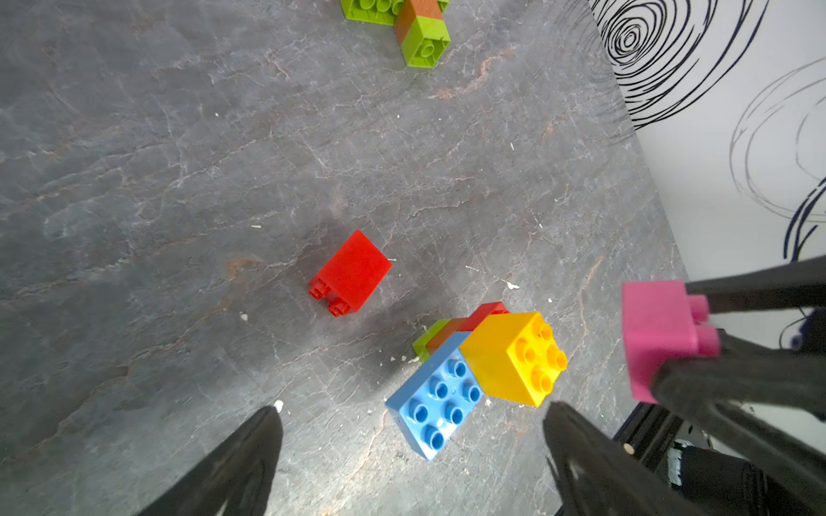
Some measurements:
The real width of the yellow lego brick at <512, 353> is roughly 4.8cm.
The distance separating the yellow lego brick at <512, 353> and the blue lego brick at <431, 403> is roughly 5.1cm.
